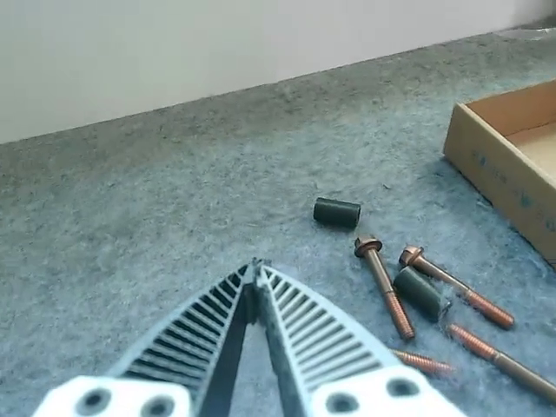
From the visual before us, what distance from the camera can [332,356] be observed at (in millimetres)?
89

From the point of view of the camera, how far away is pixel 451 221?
29.8 cm

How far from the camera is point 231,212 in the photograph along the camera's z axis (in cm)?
33.0

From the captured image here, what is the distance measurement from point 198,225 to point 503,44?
430 mm

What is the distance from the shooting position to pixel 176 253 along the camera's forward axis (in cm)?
30.6

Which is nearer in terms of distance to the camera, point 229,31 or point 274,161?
point 274,161

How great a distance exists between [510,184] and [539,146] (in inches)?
3.83

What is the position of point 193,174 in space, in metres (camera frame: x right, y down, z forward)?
(-0.080, -0.033, 0.372)

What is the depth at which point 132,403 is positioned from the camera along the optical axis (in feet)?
0.236

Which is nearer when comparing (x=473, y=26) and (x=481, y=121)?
(x=481, y=121)

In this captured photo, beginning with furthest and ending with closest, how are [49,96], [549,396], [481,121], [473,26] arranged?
[473,26] > [49,96] > [481,121] > [549,396]

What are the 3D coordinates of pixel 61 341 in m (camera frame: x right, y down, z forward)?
(-0.146, 0.090, 0.264)

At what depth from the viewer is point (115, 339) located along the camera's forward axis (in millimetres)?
261

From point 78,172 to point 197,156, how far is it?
120mm

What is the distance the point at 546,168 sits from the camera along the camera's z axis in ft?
1.059

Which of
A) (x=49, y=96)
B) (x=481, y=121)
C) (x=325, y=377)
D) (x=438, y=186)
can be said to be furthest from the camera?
(x=49, y=96)

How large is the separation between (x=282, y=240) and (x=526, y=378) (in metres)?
0.173

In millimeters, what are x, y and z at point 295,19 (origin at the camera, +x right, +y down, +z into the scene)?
(20, -209, 435)

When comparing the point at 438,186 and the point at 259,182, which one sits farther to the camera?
the point at 259,182

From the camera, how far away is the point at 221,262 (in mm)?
294

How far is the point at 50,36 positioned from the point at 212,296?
39.4 cm

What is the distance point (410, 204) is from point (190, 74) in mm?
286

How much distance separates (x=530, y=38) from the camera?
48.1 cm
